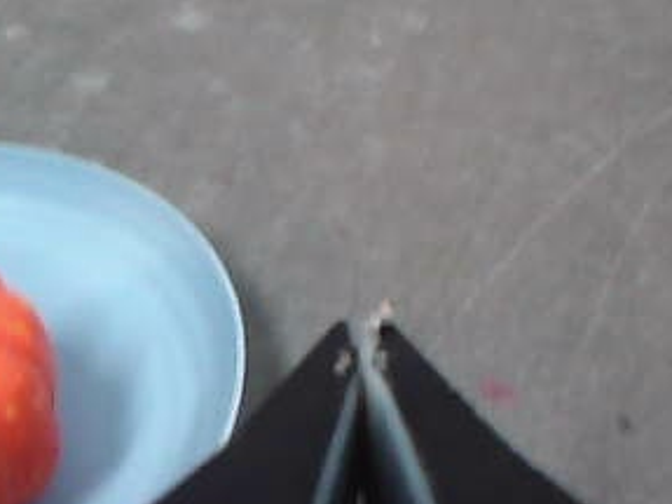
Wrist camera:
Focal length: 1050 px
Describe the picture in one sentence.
A dark gripper points over a scuffed grey surface, next to a light blue dish holding a shiny orange-red object that is partly out of view.

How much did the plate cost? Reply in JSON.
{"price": null, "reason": "can't tell from the photo"}

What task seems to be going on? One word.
Manipulation

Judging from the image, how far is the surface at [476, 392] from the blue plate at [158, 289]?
10.2 centimeters

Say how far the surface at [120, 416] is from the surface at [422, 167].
15.0 centimeters

